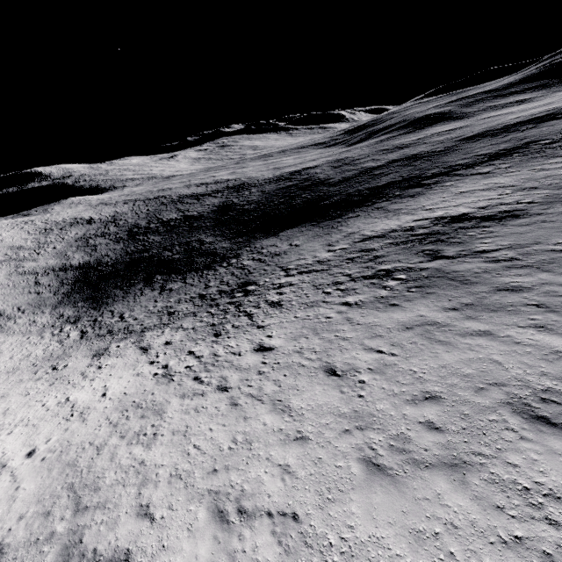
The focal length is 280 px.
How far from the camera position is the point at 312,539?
5992 millimetres

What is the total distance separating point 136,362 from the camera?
19.9m

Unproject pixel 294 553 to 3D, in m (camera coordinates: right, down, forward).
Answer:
(0.28, 5.68, 5.85)

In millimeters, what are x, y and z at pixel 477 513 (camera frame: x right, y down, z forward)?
(3885, 4598, 5562)

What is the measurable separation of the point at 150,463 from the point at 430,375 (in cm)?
993

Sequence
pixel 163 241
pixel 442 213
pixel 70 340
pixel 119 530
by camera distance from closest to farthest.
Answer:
pixel 119 530, pixel 442 213, pixel 70 340, pixel 163 241

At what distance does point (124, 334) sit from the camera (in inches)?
1102

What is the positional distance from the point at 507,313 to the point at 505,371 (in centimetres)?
350

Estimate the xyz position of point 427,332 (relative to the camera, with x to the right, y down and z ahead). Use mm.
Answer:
(6008, 2111, 11547)

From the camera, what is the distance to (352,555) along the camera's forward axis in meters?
5.52

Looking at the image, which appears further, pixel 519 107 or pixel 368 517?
pixel 519 107

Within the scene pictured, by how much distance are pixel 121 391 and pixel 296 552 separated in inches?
548

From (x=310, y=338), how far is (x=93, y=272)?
169 ft

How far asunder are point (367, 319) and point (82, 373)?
21.3 metres

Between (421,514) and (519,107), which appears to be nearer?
(421,514)

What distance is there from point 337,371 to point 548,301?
8514 millimetres

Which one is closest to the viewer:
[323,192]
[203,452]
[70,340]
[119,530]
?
[119,530]

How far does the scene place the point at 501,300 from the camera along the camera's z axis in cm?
1183

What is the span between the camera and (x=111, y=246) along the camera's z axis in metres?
59.7

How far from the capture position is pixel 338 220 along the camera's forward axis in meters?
36.3

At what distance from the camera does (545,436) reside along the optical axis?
6484 millimetres

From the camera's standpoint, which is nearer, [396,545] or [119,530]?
[396,545]

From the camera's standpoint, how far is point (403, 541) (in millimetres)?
5492
